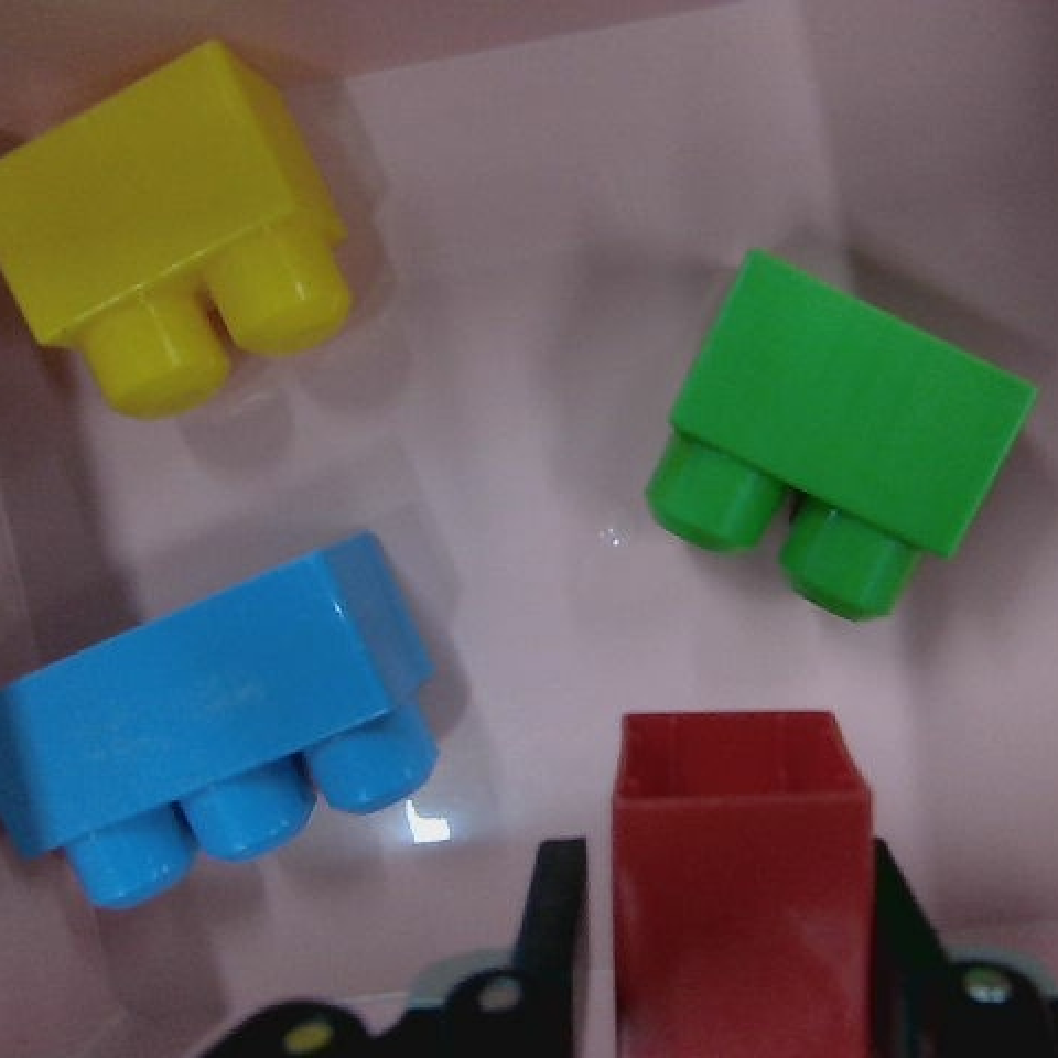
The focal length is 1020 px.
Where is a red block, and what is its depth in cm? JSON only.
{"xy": [746, 869], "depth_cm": 12.9}
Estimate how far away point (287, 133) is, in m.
0.219
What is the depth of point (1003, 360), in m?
0.230
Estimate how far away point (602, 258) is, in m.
0.233
